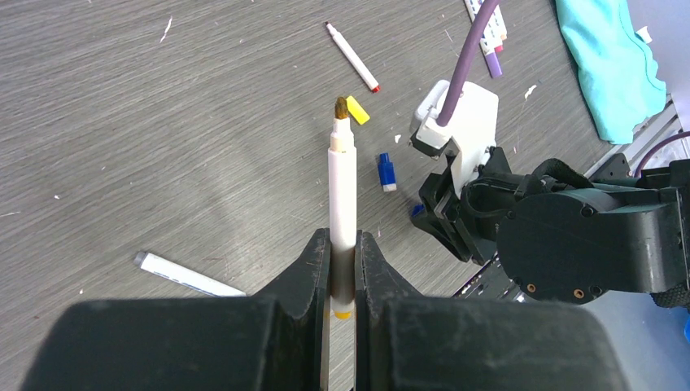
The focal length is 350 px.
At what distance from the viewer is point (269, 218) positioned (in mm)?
324

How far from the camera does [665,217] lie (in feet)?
0.507

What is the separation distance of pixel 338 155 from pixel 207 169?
0.746 feet

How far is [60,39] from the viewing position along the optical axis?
0.865 ft

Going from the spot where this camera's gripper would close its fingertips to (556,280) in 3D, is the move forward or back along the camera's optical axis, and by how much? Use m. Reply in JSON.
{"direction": "forward", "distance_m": 0.021}

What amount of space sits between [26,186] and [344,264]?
0.870ft

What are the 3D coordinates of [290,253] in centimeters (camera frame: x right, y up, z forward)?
(-5.1, -5.2, 33.0)

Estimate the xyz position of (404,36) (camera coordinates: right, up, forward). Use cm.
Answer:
(6.8, 18.3, 39.8)

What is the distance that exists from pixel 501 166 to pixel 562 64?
345 mm

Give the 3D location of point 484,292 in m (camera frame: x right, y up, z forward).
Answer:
(0.171, -0.115, 0.429)

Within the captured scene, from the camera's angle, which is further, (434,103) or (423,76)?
(423,76)

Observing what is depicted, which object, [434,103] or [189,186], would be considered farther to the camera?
[189,186]

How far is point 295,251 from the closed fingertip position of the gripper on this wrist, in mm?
191

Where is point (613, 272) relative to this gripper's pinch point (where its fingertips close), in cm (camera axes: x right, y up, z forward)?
(12.0, -1.5, 0.3)

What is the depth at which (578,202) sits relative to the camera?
6.31 inches

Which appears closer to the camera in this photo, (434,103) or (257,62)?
(434,103)

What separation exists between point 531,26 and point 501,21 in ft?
0.243

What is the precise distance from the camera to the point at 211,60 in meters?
0.309

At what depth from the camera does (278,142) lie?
0.330 metres

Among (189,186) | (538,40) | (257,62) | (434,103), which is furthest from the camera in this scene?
(538,40)

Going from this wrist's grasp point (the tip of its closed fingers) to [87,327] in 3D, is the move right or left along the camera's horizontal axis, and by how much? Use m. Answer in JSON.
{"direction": "left", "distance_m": 0.022}

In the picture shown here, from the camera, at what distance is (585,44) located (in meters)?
0.509

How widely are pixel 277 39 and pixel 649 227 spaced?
0.316m

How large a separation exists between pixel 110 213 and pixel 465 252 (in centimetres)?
29.7

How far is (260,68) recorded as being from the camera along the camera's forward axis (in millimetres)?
327

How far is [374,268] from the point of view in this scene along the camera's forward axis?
0.098 meters

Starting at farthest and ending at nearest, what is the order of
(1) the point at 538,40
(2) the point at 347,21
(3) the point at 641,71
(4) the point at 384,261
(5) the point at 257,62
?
(3) the point at 641,71 > (1) the point at 538,40 > (2) the point at 347,21 > (5) the point at 257,62 > (4) the point at 384,261
